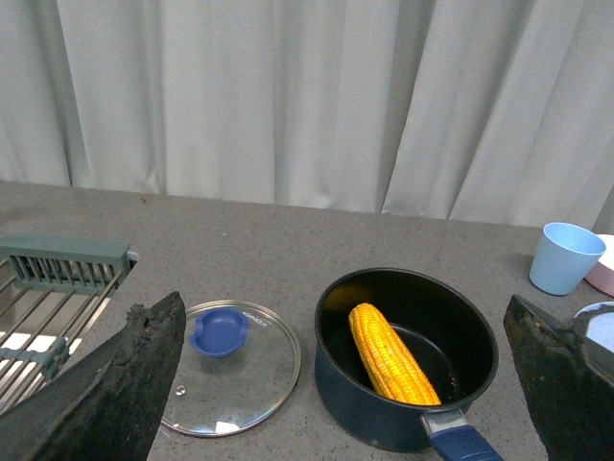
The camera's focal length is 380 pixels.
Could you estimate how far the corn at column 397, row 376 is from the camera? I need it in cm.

34.0

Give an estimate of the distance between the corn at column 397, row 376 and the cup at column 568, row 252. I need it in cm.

32.8

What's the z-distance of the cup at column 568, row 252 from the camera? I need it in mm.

502

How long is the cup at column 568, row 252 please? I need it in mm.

103

